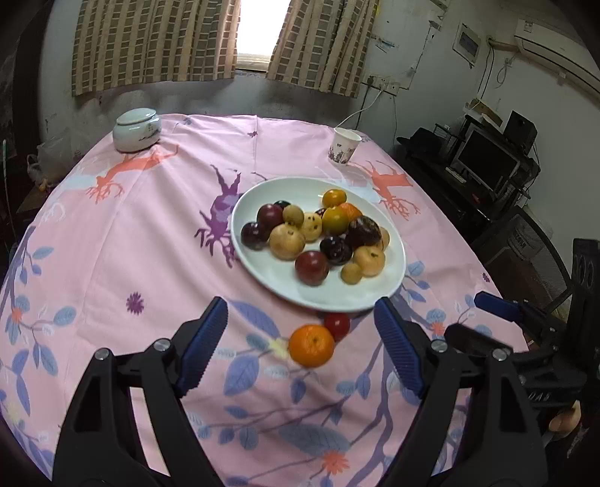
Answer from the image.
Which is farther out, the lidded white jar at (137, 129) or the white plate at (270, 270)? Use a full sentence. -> Of the lidded white jar at (137, 129) and the white plate at (270, 270), the more distant from the viewpoint is the lidded white jar.
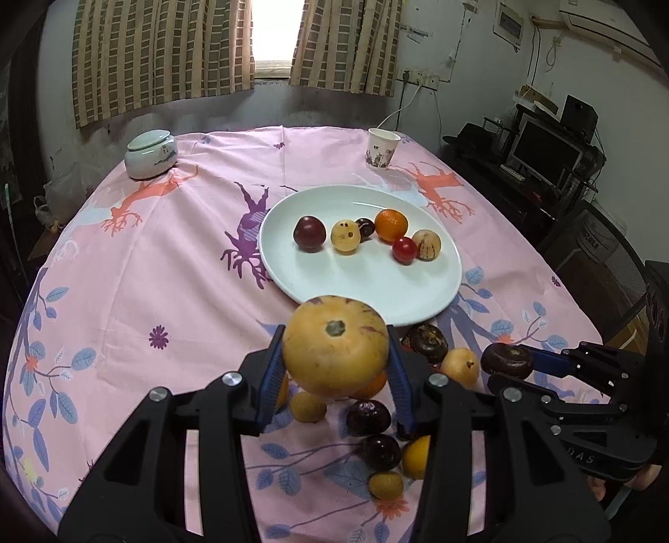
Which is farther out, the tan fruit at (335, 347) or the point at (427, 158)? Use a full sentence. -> Of the tan fruit at (335, 347) and the point at (427, 158), the more distant from the viewpoint is the point at (427, 158).
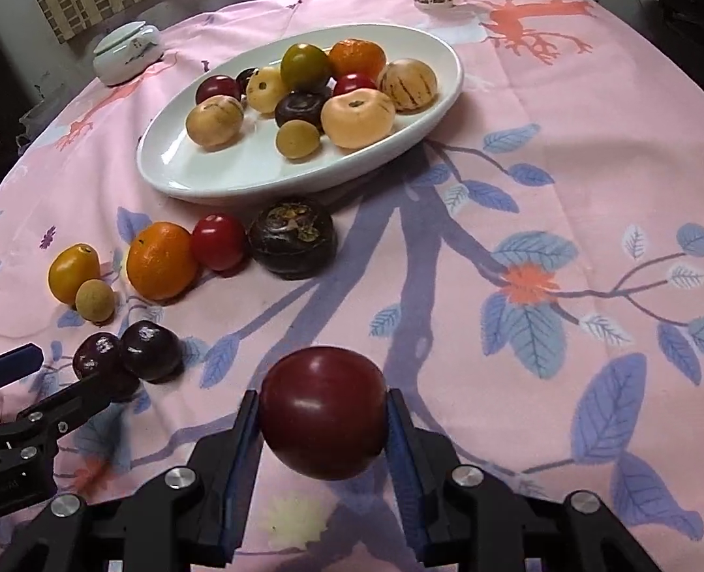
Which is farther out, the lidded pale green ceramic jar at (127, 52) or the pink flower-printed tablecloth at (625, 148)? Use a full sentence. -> Of the lidded pale green ceramic jar at (127, 52) and the pink flower-printed tablecloth at (625, 148), the more distant from the viewpoint is the lidded pale green ceramic jar.
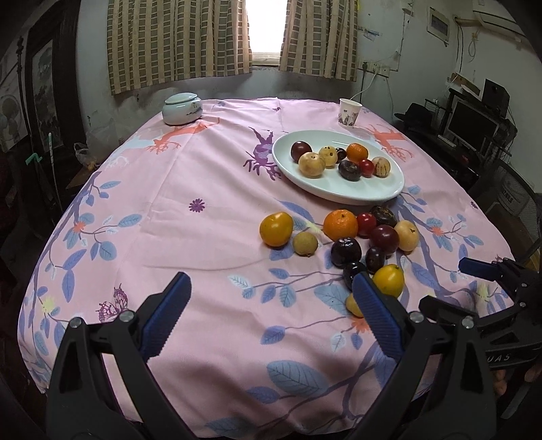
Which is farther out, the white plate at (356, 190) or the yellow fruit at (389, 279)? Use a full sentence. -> Of the white plate at (356, 190) and the yellow fruit at (389, 279), the more distant from the viewpoint is the white plate.
